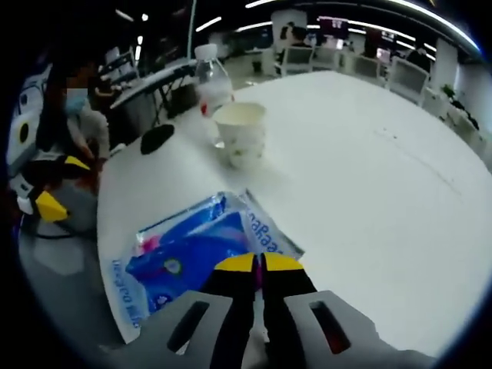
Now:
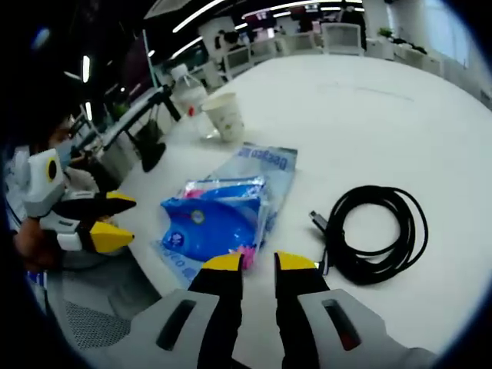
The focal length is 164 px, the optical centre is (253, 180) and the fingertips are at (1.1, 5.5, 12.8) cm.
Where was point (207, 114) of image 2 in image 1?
[217, 125]
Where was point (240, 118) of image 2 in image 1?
[258, 147]
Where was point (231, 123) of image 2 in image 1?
[244, 150]
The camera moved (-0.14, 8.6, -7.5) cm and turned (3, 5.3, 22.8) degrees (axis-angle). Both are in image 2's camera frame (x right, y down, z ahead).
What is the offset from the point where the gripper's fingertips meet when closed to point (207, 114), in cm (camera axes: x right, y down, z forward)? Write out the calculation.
Same point in image 1: (217, 125)
Lens distortion: too large to triangulate
Estimated depth ≈ 26.7 cm
Right of the camera ≈ -8.3 cm
Down from the camera ≈ -11.8 cm
From the fingertips = (right, down, depth) - fingertips = (-8.3, -11.8, 26.7) - (1.1, 5.5, 12.8) = (-9.4, -17.3, 13.9) cm
Between the fingers? no
